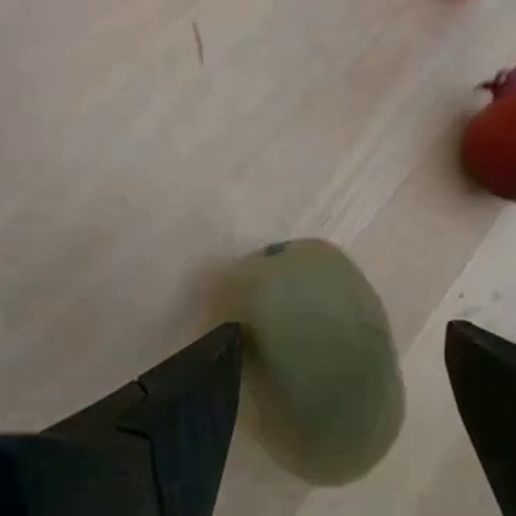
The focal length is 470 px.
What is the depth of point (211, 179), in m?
0.15
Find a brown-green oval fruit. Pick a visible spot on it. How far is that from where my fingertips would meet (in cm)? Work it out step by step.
Where the fingertips would meet: at (343, 340), depth: about 10.9 cm
Brown-green oval fruit: at (328, 389), depth: about 11.8 cm
Ahead = object depth - fingertip depth = 11.8 - 10.9 = 0.9 cm
Right of the fingertips: about -0.3 cm
Down from the fingertips: about 1.4 cm
Distance = sqrt(ahead^2 + right^2 + down^2) = sqrt(0.9^2 + (-0.3)^2 + 1.4^2) = 1.7 cm
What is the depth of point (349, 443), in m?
0.12
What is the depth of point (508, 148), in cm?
17.3
